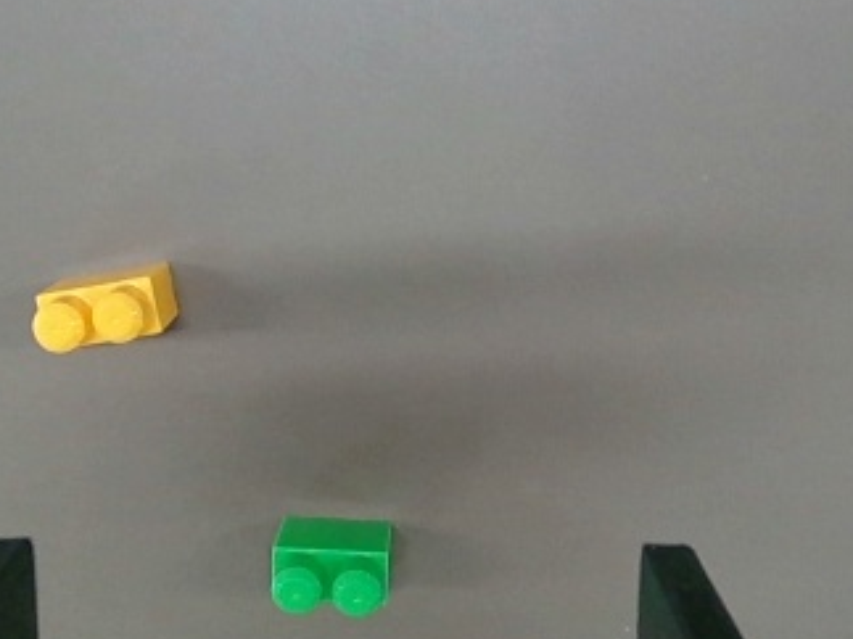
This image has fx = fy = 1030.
In reality, the yellow block is 34 mm wide.
Between the green brick at pixel (331, 558) and the yellow block at pixel (120, 307), the distance is 175 mm.
The real-world length of the yellow block comes to approximately 73 mm.
The physical width of the green brick comes out to 62 mm.
